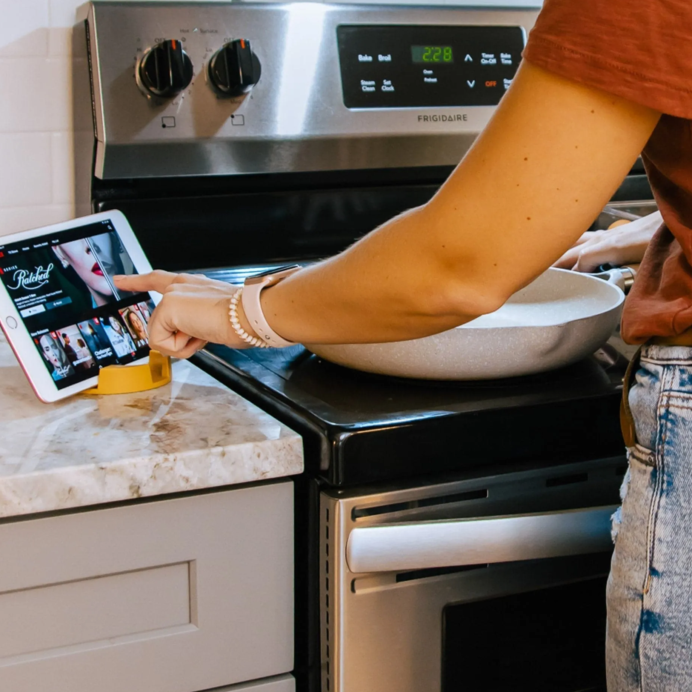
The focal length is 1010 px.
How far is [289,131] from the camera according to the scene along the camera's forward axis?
134 cm

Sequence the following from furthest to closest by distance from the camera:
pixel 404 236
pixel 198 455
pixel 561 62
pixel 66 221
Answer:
pixel 66 221 > pixel 198 455 > pixel 404 236 > pixel 561 62

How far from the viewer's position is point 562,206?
0.60 meters

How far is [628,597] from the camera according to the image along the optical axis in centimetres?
72

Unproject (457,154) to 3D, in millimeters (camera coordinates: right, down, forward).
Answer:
(161, -276, 1449)

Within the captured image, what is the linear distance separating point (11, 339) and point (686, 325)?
1.91 feet

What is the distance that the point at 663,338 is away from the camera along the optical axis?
71 cm

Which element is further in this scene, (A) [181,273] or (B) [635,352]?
(A) [181,273]

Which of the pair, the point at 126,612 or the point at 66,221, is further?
the point at 66,221

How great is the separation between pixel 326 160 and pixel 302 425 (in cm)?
61

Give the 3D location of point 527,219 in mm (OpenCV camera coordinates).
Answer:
(109, -76, 608)

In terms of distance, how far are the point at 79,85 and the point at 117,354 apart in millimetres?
546

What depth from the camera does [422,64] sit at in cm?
141

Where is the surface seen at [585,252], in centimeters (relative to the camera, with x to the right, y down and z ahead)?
(29, -12, 124)

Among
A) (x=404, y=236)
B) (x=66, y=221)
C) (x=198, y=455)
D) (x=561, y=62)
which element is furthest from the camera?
(x=66, y=221)

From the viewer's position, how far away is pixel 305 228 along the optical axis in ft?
4.74

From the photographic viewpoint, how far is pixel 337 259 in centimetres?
74

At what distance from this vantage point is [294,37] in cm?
133

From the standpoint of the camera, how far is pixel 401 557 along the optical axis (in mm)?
836

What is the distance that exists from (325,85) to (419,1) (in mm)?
320

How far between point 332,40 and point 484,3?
0.38 m

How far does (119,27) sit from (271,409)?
611 mm

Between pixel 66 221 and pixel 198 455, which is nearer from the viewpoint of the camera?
pixel 198 455
